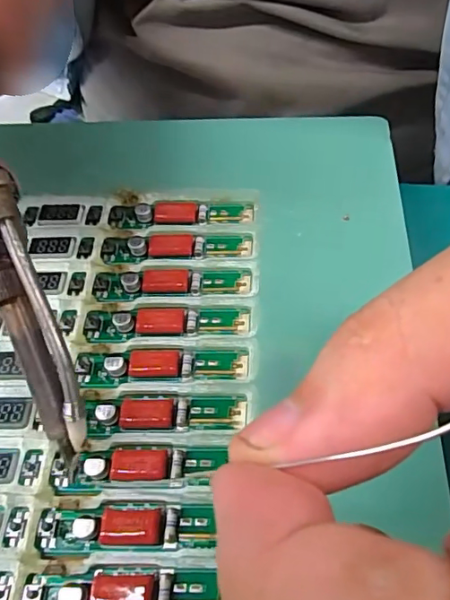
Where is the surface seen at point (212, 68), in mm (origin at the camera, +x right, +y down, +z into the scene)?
(-5, -117, 266)

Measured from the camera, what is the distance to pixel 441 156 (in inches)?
9.20

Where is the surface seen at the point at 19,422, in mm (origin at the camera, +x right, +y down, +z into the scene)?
(-63, 39, 162)

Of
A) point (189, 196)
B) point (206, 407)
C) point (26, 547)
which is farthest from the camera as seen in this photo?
point (189, 196)

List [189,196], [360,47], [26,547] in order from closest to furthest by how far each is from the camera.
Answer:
1. [26,547]
2. [189,196]
3. [360,47]

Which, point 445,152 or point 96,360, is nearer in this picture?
point 96,360

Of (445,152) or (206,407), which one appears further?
(445,152)

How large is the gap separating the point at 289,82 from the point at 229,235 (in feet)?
0.341

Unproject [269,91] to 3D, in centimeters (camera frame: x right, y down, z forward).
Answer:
(2.3, -10.4, 25.9)

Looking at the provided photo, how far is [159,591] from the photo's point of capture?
132 millimetres

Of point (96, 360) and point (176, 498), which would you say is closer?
point (176, 498)

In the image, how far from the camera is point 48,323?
13.8cm

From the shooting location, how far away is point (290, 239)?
0.626 feet

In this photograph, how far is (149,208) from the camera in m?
0.205

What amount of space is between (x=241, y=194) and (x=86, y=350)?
0.087m

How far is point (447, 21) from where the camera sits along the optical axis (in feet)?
0.629

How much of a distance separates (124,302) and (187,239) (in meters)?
0.035

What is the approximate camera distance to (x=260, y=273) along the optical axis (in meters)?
0.184

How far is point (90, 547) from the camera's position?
142 mm

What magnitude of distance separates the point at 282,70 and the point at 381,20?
1.97 inches

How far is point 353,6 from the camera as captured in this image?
232mm

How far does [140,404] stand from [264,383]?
0.040 m
